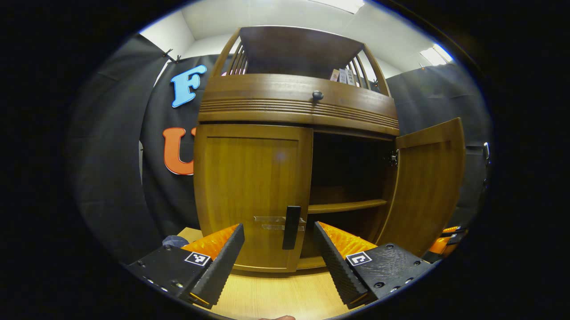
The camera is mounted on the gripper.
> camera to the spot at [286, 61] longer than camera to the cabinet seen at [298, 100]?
yes
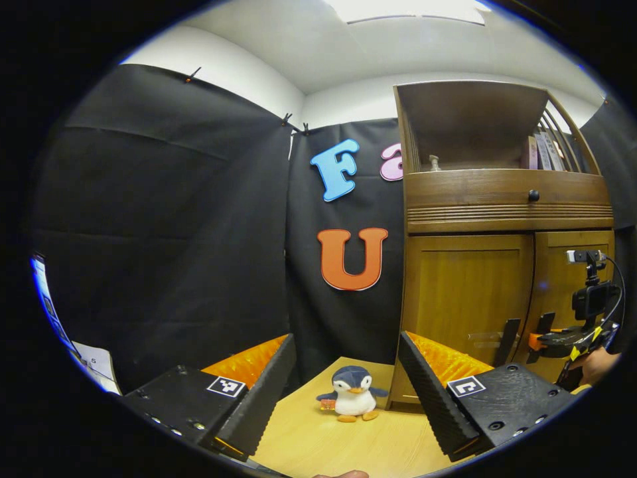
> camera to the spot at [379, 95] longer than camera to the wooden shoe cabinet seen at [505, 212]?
yes
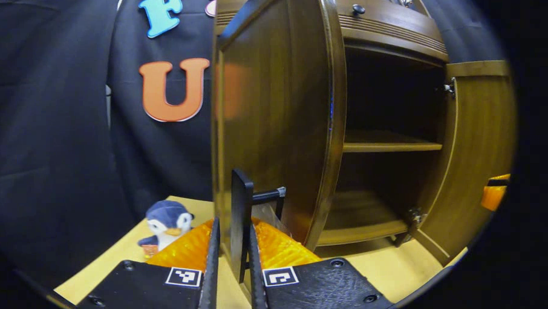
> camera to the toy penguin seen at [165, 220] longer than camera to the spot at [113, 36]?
no
